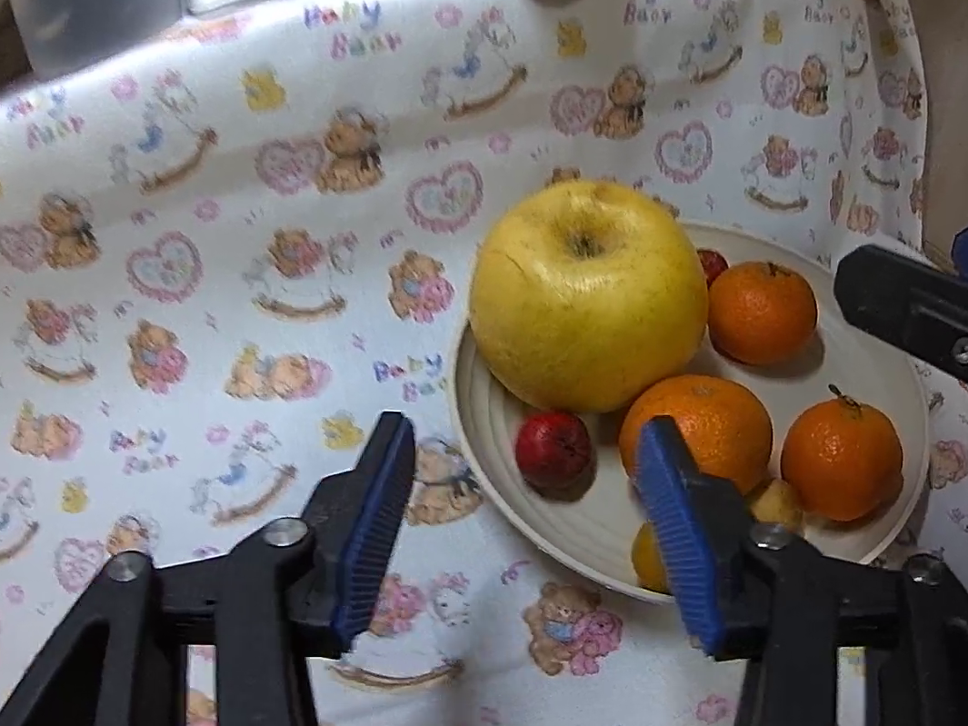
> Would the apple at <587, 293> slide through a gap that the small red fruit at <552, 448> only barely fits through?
No
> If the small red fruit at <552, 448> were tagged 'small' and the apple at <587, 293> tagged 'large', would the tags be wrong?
No
